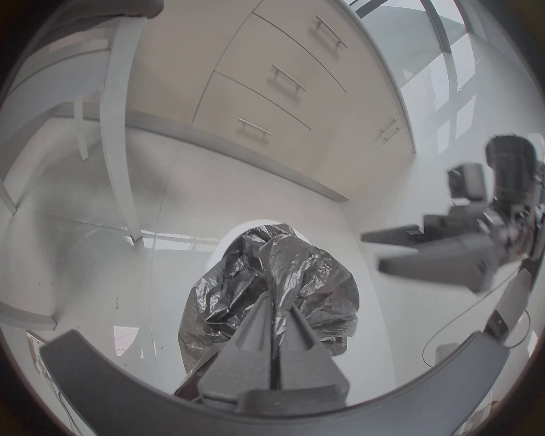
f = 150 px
What's the z-distance of the surface at (x=366, y=199) from the camera?

Estimated at 42.3 in.

What's the z-distance of the surface at (x=169, y=268) from the camera?

Estimated at 12.4 in.

What's the z-distance of the surface at (x=325, y=95) from the camera?

Estimated at 17.8 in.

What's the z-distance of the surface at (x=219, y=219) from the camera?

Estimated at 19.1 in.

